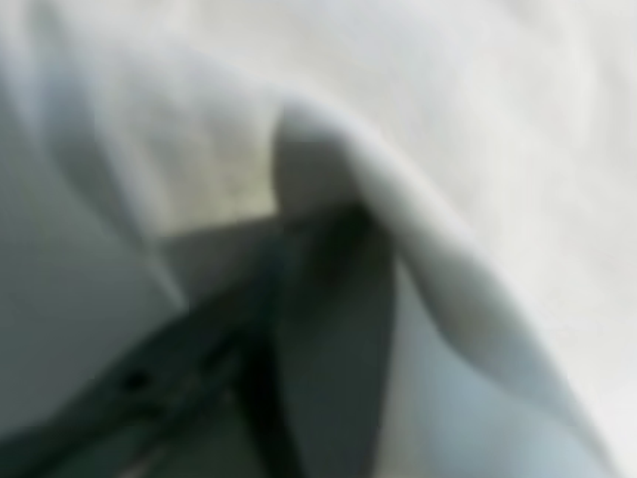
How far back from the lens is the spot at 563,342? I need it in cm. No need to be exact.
13 cm

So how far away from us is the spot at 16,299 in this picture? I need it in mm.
101 mm

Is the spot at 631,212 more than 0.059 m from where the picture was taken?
Yes

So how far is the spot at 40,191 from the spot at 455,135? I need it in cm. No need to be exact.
6 cm

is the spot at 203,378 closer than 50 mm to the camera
No

